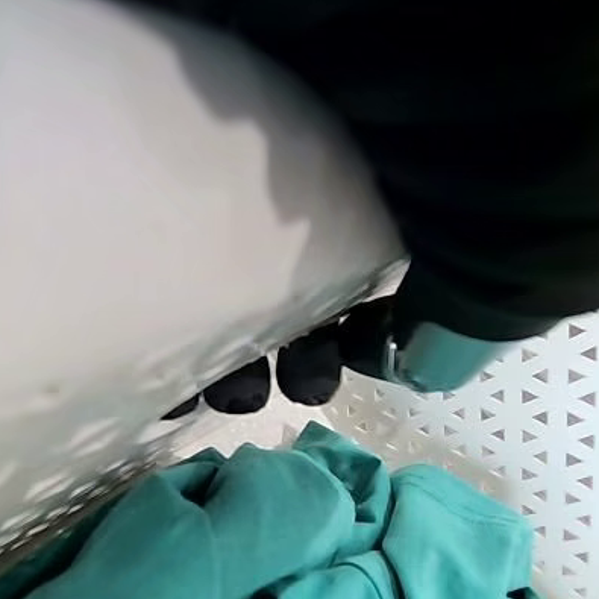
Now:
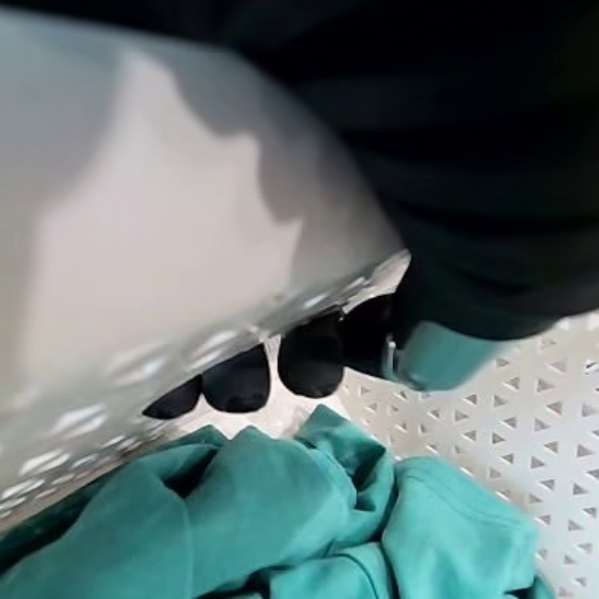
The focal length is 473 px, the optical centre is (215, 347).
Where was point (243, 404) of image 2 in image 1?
on the gripper
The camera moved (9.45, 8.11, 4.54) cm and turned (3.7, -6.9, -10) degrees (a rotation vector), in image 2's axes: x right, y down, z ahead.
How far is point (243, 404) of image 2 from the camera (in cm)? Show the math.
Same point in image 1: it moves with the camera, so can't triangulate
Depth by eye ≈ 12.1 cm
